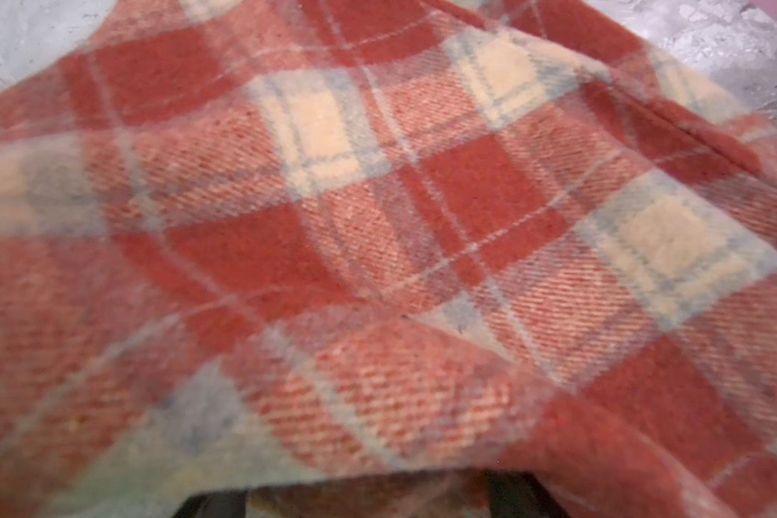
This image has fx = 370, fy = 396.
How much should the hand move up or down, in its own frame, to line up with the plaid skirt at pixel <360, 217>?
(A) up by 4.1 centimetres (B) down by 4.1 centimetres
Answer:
A
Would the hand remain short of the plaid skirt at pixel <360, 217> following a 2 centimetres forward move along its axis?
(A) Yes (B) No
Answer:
A
